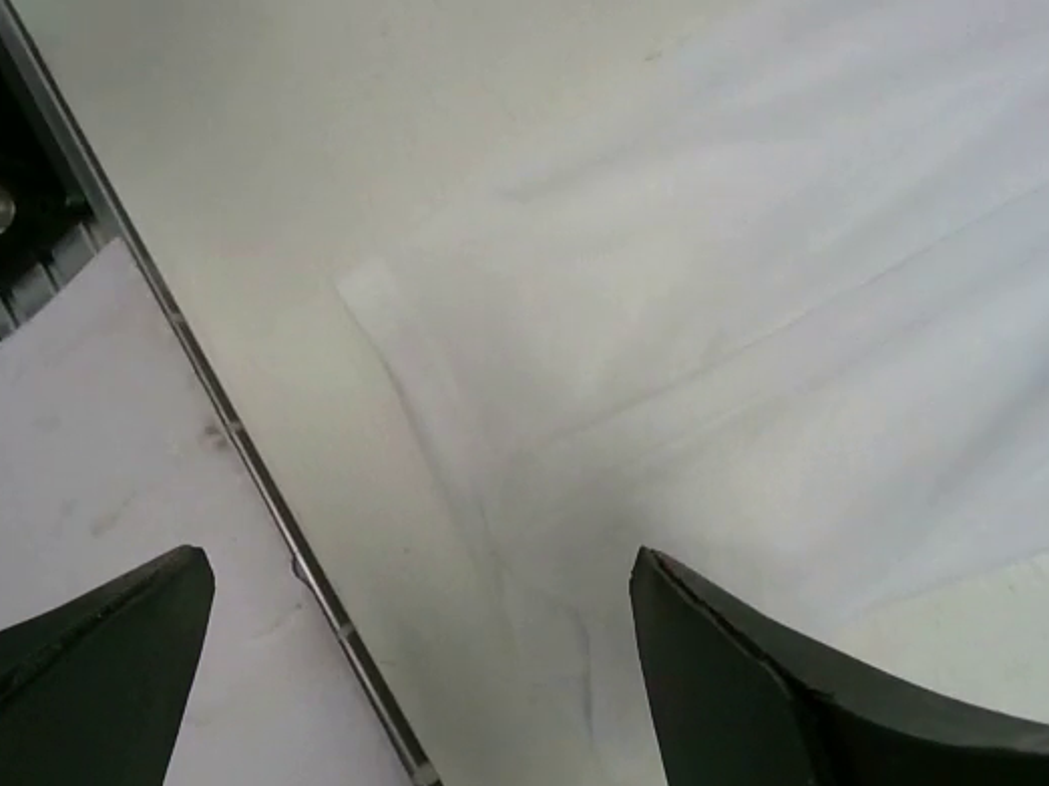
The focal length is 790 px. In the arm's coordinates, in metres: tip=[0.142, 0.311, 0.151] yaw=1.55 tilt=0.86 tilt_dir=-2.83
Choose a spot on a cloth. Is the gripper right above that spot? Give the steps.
Cloth: at (762, 334)
Spot straight below the gripper: (573, 494)
Gap right in the picture ~ 0.061 m
Gap up in the picture ~ 0.055 m
Picture right, in the arm's axes = (cos(yaw), sin(yaw)) = (cos(1.55), sin(1.55)) = (0.021, 1.000)
Picture up, in the arm's axes = (-sin(yaw), cos(yaw)) = (-1.000, 0.021)
Move = gap right * picture right + gap up * picture up = 0.061 * (0.021, 1.000) + 0.055 * (-1.000, 0.021) = (-0.054, 0.062) m
Target = tip + move = (0.142, 0.311) + (-0.054, 0.062) = (0.088, 0.373) m
Distance to move = sqrt((-0.054)**2 + 0.062**2) = 0.082 m
Lined up (within 0.02 m)? 0.082 >= 0.02, so no
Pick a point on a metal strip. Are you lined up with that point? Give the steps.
Metal strip: at (13, 25)
Spot straight below the gripper: (573, 494)
Gap right in the picture ~ -0.251 m
Gap up in the picture ~ 0.196 m
Picture right, in the arm's axes = (cos(yaw), sin(yaw)) = (cos(1.55), sin(1.55)) = (0.021, 1.000)
Picture up, in the arm's axes = (-sin(yaw), cos(yaw)) = (-1.000, 0.021)
Move = gap right * picture right + gap up * picture up = -0.251 * (0.021, 1.000) + 0.196 * (-1.000, 0.021) = (-0.201, -0.247) m
Target = tip + move = (0.142, 0.311) + (-0.201, -0.247) = (-0.059, 0.064) m
Distance to move = sqrt((-0.201)**2 + (-0.247)**2) = 0.318 m
Lined up (within 0.02 m)? 0.318 >= 0.02, so no
